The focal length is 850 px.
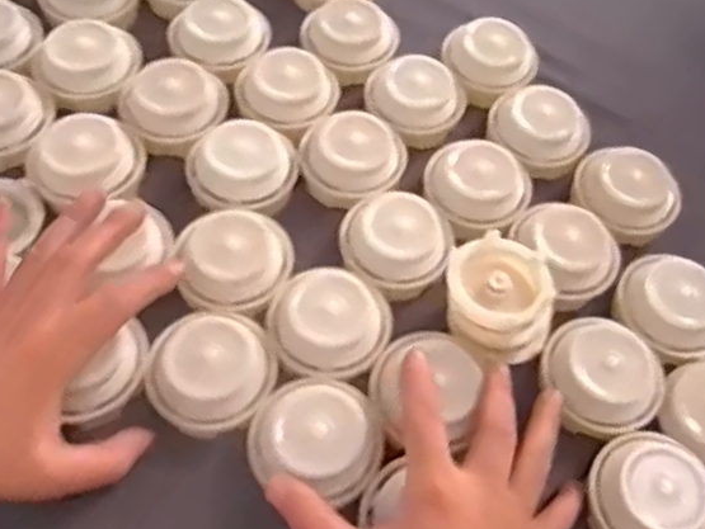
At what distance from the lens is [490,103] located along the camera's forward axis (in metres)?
0.543

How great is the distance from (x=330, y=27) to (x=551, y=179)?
0.580ft

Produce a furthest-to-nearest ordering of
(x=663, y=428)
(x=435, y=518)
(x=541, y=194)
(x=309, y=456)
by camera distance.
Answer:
(x=541, y=194)
(x=663, y=428)
(x=309, y=456)
(x=435, y=518)

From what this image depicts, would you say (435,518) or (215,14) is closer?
(435,518)

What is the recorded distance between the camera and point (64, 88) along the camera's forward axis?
0.524m

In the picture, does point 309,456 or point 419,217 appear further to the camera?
point 419,217

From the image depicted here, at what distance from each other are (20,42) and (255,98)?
15.4 centimetres

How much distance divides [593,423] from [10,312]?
289 millimetres

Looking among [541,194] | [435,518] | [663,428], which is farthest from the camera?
[541,194]

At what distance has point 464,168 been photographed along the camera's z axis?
1.608 ft

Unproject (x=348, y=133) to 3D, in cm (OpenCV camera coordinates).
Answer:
(-0.2, -7.7, 49.6)

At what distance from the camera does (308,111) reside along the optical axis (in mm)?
527

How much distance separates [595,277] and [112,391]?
26.4 centimetres

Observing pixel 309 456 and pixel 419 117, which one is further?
pixel 419 117

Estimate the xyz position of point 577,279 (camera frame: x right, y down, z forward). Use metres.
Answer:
(0.125, 0.008, 0.467)

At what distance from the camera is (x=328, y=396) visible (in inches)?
16.28

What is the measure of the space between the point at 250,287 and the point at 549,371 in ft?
0.539

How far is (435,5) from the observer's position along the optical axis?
0.623m

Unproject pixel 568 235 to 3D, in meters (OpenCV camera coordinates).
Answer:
(0.121, -0.016, 0.468)

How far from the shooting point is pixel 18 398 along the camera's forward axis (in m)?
0.373

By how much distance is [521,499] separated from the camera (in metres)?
0.382

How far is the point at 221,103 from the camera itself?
1.698ft

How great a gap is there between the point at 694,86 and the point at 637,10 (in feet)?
0.250
